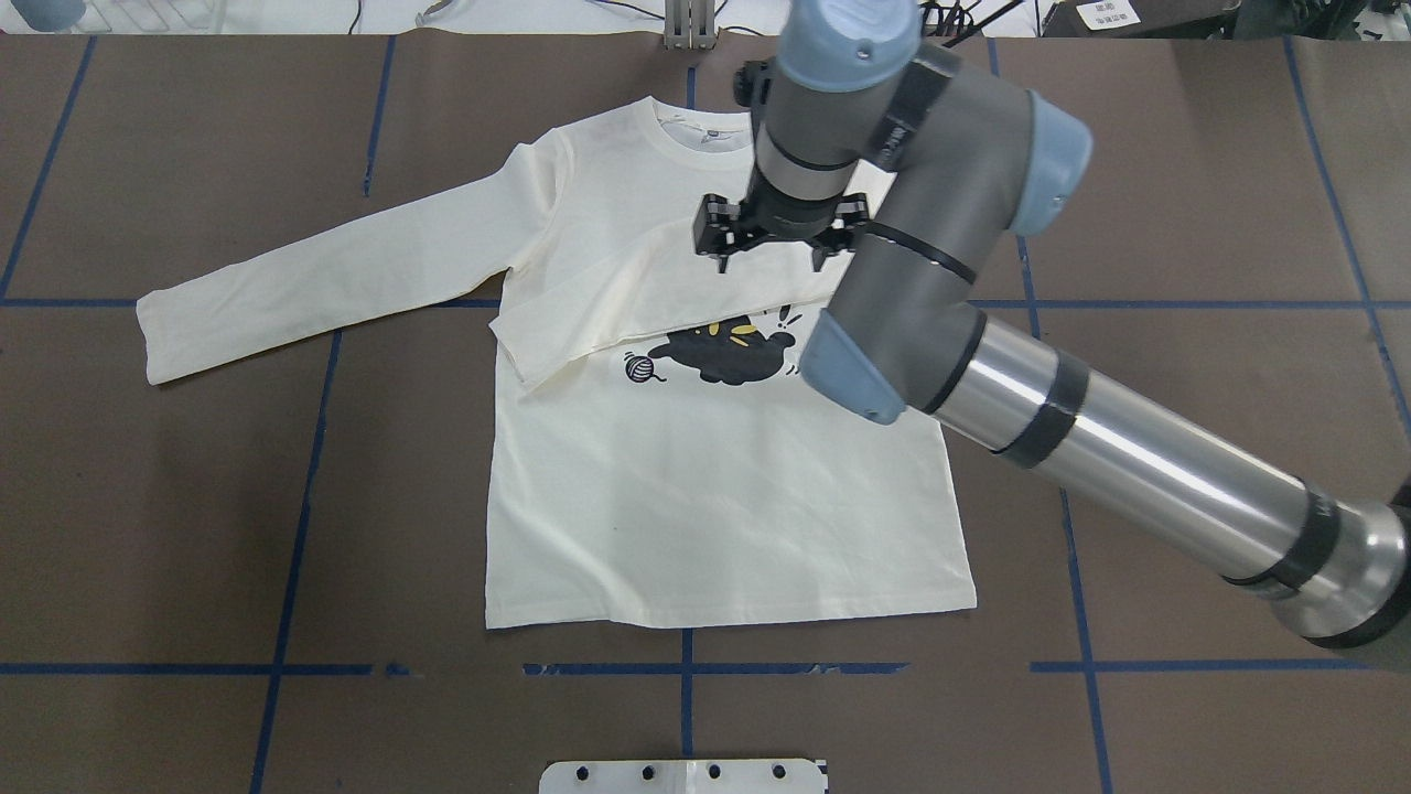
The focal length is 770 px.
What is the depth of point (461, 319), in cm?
89.0
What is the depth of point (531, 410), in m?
0.847
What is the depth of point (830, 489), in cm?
81.9
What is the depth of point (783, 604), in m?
0.773
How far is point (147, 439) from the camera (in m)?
0.828
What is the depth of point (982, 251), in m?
0.472
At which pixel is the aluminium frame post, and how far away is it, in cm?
(689, 24), 99.1 cm
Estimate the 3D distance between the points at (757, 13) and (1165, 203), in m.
0.652
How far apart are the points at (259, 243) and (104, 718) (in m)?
0.529
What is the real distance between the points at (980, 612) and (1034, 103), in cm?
51.7
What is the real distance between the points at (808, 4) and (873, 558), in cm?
54.0
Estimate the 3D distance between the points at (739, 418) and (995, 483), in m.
0.283
